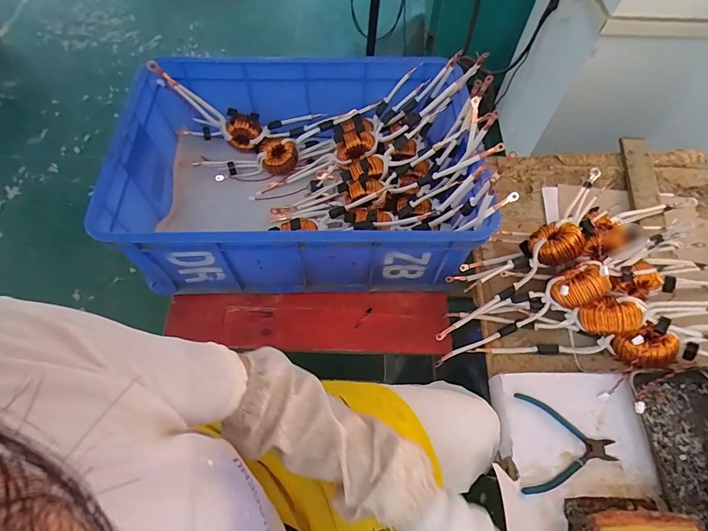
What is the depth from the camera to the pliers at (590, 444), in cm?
53.6
